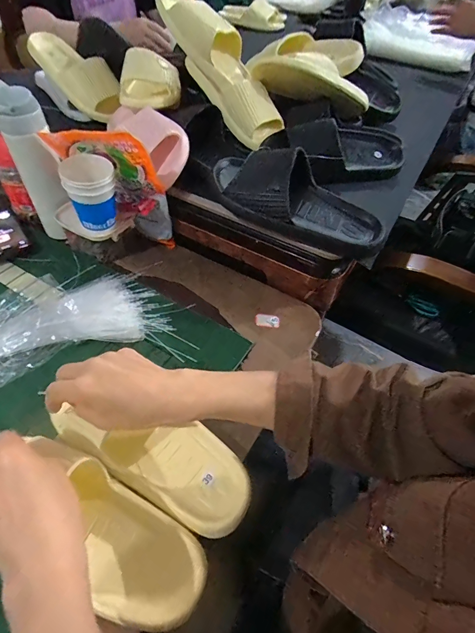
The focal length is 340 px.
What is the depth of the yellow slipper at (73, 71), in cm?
68.5
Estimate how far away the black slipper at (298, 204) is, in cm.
48.6
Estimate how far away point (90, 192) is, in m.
0.479
